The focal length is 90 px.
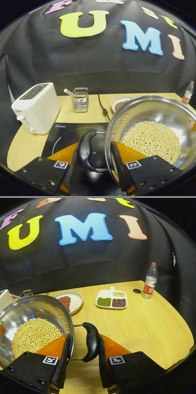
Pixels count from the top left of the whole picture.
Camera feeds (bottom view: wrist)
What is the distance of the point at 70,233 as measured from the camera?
403 mm

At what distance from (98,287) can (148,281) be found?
34.3 centimetres

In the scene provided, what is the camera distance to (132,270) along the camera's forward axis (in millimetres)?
625

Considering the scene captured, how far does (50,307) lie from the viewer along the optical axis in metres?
0.19

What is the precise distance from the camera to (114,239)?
474mm

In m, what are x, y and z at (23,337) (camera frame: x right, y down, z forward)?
(-0.188, 0.126, 0.140)

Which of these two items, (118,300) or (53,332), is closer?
(53,332)

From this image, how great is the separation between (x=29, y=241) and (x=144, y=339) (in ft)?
2.83

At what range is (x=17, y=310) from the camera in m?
0.18

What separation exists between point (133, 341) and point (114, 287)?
1.410ft

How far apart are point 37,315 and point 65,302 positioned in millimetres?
237

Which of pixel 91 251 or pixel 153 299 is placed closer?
pixel 153 299

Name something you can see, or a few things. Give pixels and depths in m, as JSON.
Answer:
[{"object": "divided bean tray", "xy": [112, 299], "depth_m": 0.457}, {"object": "pot", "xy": [28, 309], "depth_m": 0.195}, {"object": "bottle", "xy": [150, 280], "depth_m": 0.395}, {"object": "wooden table", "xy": [139, 329], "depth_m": 0.294}]

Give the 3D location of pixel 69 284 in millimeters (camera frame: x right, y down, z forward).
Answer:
(-208, -98, 615)

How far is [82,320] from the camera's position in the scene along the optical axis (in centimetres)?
36.2

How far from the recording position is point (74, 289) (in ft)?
2.00

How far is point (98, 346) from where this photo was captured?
0.10m

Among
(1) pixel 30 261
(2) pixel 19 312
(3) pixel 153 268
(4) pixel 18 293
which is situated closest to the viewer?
(2) pixel 19 312
